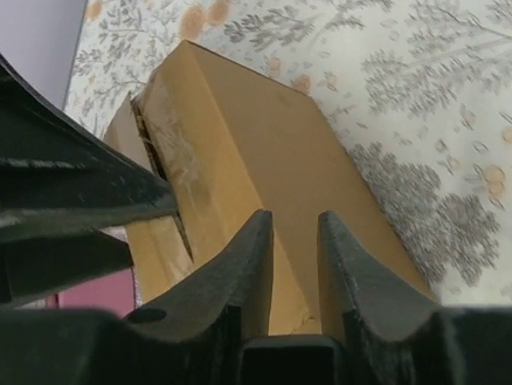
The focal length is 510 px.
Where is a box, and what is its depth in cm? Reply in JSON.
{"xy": [250, 152], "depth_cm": 24.9}
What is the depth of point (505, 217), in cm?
27.3
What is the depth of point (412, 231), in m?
0.307
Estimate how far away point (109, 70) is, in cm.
59.4
